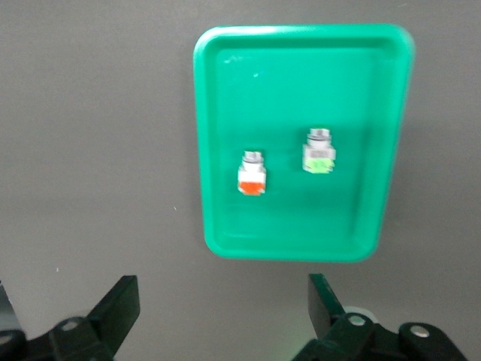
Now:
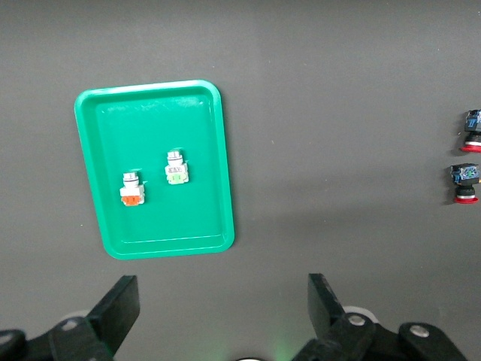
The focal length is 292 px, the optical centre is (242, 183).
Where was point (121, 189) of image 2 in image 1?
[239, 172]
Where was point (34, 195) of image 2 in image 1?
[121, 167]
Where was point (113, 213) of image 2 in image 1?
[221, 201]
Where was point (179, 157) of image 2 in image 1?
[328, 138]
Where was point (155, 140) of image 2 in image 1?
[293, 108]
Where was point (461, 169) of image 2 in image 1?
out of view
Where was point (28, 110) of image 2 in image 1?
[123, 51]
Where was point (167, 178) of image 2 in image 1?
[306, 164]
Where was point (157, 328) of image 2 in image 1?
[249, 332]
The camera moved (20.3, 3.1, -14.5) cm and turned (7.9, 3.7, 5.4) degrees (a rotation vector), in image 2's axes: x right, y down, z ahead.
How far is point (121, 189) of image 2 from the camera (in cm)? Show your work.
Match in image 1: (239, 172)
Lens distortion: small
With the camera's turn undone = (239, 172) rotated by (-7.9, -3.7, -5.4) degrees = (221, 214)
Parallax in x = 221 - 121 = 100 px
Pixels from centre = 221 - 242 = -21 px
Depth = (focal length × move right - pixels from centre × move ahead) / parallax = (292 × 20.3 - (-21) × (-14.5)) / 100 = (5927.6 - 304.5) / 100 = 5623.1 / 100 = 56.2 cm
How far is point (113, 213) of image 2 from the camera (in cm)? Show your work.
Match in image 1: (221, 201)
Lens distortion: small
With the camera's turn undone = (221, 201) rotated by (-7.9, -3.7, -5.4) degrees = (205, 245)
Parallax in x = 205 - 113 = 92 px
Pixels from centre = 205 - 242 = -37 px
Depth = (focal length × move right - pixels from centre × move ahead) / parallax = (292 × 20.3 - (-37) × (-14.5)) / 92 = (5927.6 - 536.5) / 92 = 5391.1 / 92 = 58.6 cm
